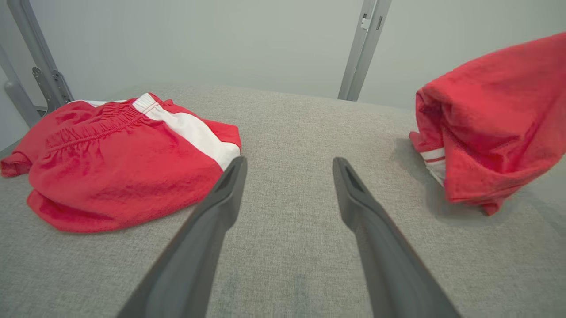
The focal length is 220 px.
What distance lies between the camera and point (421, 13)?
58.1cm

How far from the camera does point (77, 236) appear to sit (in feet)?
0.54

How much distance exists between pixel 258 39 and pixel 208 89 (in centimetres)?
32.6

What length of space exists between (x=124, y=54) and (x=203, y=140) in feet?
2.28

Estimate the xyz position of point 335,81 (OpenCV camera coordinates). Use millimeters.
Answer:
(176, -233, 705)

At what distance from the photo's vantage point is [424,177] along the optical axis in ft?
0.82

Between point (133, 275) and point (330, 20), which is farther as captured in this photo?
point (330, 20)

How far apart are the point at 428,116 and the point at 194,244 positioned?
26.5cm

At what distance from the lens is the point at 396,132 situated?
0.33 metres

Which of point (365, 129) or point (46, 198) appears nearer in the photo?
point (46, 198)

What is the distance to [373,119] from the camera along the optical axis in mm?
366

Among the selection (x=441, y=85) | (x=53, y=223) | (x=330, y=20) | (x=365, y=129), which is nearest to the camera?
(x=53, y=223)

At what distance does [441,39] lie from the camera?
24.24 inches

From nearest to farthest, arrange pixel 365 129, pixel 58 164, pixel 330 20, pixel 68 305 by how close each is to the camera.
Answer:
pixel 68 305 → pixel 58 164 → pixel 365 129 → pixel 330 20

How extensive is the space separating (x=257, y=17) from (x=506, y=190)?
64.6 centimetres

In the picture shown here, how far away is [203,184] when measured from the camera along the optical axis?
0.629ft

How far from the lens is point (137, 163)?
178 millimetres

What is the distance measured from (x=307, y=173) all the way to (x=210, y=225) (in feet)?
0.57

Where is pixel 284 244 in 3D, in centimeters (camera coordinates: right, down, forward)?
(0.2, 7.6, 17.7)

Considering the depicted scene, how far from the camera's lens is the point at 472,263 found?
0.582 feet

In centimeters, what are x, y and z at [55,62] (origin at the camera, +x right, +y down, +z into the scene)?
(-76.6, -30.3, 69.0)

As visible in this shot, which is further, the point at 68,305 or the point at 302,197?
the point at 302,197

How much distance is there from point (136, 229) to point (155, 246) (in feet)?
0.08
